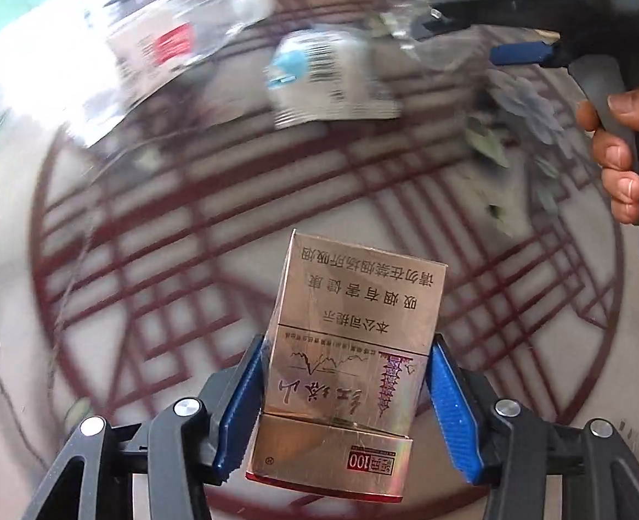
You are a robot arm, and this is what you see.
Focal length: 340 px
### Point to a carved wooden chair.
not in frame

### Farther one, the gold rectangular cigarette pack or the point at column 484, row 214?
point at column 484, row 214

